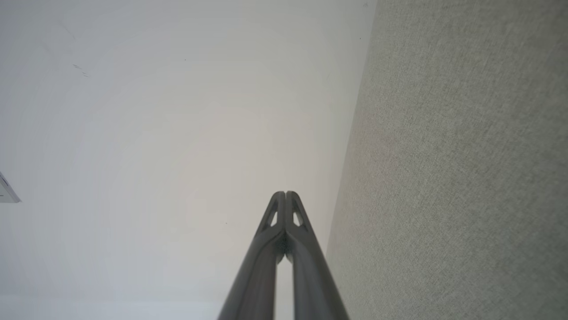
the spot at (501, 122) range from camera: 122 mm
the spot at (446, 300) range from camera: 162 mm
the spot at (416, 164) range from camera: 196 mm
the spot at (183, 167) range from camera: 581 mm
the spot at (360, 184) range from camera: 326 mm
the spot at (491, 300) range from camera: 127 mm
